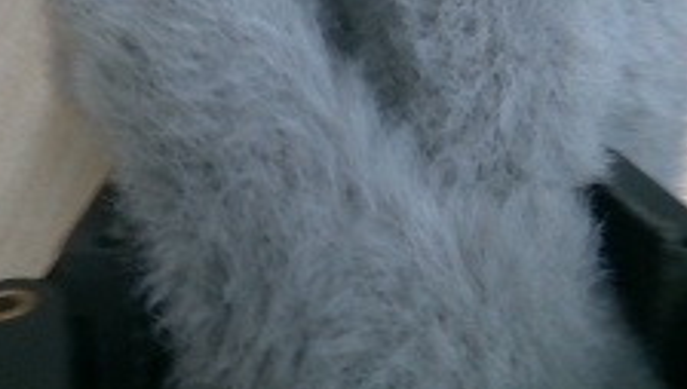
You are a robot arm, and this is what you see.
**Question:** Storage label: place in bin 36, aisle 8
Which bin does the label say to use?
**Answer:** Bin 36

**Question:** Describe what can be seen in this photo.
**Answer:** A fluffy grey item fills most of the view, with a deep fold or gap near the top. Dark parts show on both sides of it, and a pale beige surface is visible at the left. The picture is a close-up and rather blurry.

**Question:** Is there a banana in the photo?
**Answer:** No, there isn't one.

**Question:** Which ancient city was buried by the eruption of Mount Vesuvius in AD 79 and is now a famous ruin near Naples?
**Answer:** The city was Pompeii.

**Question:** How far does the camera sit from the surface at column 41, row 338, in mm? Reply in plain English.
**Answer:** The surface at column 41, row 338 sits about 62 millimetres away.

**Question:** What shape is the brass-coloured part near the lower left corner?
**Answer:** It is a round ring with a hole in the middle.

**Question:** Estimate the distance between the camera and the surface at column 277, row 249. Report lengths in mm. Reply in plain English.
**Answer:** I'd say 71 millimetres.

